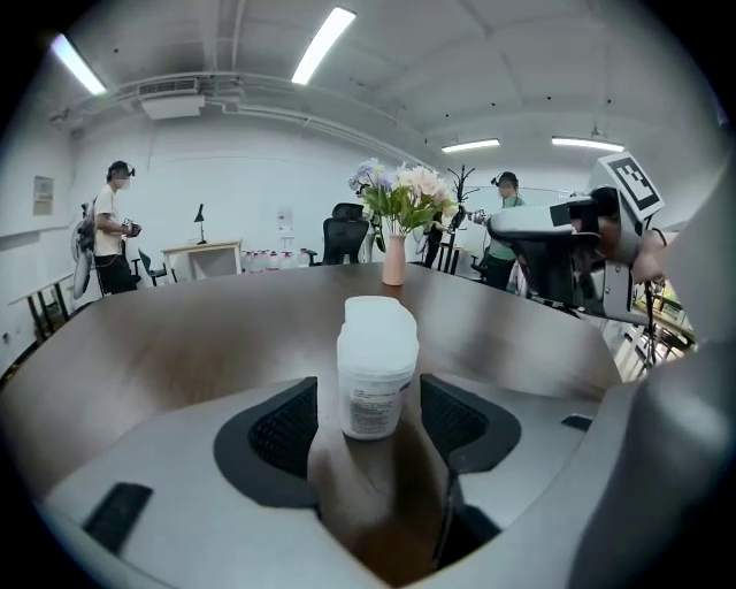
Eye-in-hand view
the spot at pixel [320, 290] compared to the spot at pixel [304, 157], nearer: The spot at pixel [320, 290]
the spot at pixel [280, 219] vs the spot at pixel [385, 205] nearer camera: The spot at pixel [385, 205]
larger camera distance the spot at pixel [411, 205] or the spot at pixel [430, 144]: The spot at pixel [430, 144]
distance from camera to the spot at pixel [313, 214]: 292 centimetres
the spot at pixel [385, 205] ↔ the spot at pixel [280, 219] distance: 292 centimetres
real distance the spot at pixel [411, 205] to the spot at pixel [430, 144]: 396 centimetres
